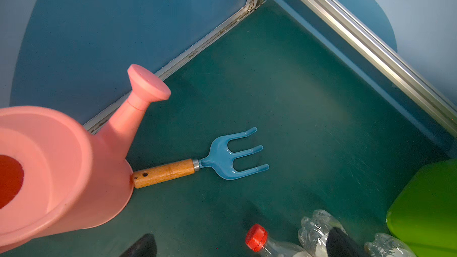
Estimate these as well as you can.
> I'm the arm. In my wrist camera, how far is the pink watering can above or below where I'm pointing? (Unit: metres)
up by 0.012
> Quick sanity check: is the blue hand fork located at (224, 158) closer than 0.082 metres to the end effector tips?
no
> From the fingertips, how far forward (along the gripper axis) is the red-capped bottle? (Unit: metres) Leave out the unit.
0.083
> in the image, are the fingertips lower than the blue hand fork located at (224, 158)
yes
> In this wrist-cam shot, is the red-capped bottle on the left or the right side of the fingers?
right
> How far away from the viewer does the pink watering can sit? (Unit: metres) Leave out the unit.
0.122
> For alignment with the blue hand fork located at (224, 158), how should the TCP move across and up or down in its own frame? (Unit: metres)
left by 0.020, then down by 0.061
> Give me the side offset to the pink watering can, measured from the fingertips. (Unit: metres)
left by 0.134
